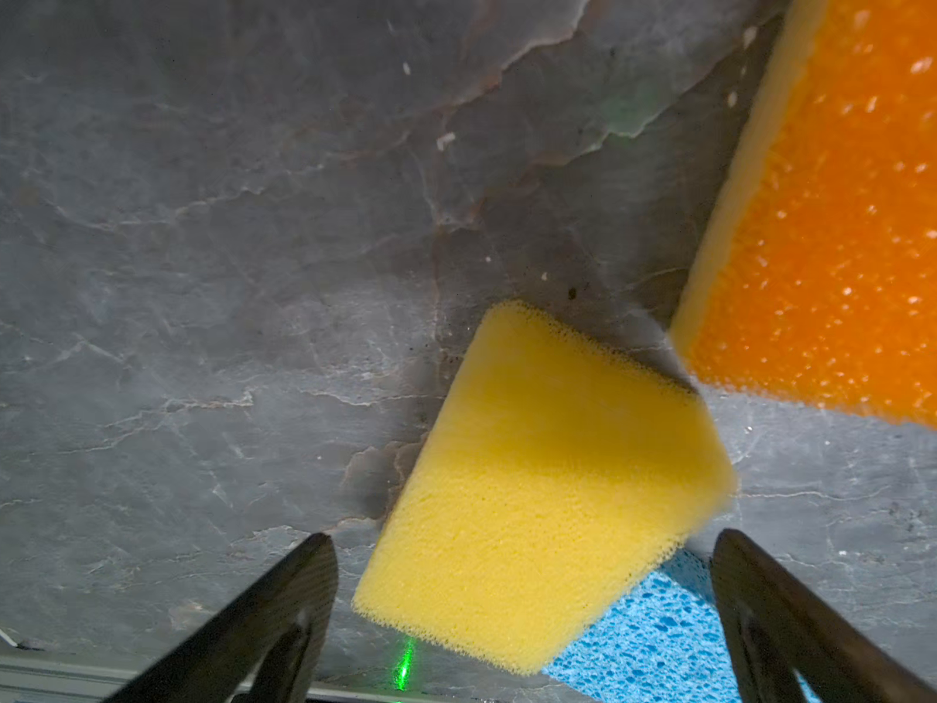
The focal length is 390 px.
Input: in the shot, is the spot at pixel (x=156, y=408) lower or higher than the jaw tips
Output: higher
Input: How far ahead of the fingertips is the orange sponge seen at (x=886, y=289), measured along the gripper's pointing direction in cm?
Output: 0.8 cm
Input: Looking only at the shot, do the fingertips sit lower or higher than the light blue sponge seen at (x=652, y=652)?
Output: higher
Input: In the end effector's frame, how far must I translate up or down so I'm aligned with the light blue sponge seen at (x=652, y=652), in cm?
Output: 7.7 cm down
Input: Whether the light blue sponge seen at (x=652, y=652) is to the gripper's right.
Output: yep
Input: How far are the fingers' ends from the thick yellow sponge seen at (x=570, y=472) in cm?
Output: 2.3 cm
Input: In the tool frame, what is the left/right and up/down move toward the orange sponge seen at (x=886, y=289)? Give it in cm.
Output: 7.0 cm right, then 6.1 cm up
